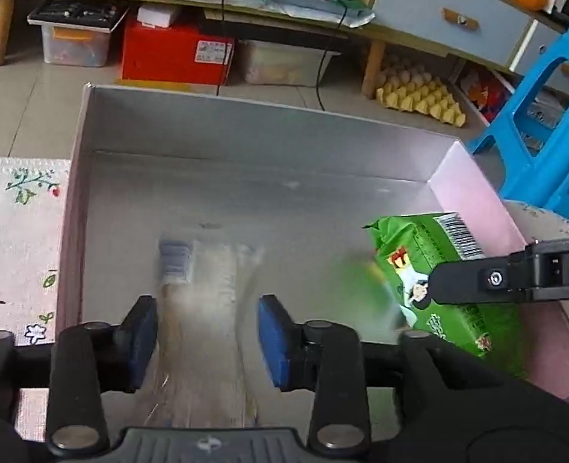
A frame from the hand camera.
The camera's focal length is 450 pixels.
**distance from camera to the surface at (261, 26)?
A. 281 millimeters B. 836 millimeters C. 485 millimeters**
B

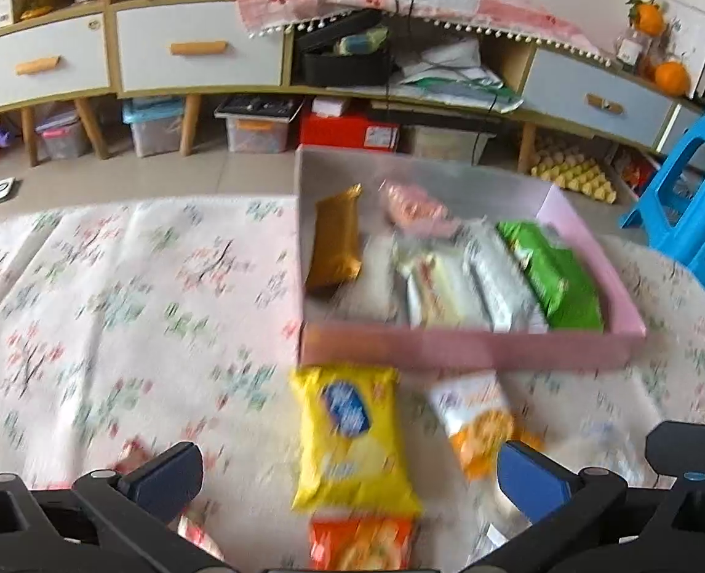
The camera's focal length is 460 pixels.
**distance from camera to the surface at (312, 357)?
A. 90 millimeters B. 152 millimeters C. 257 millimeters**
C

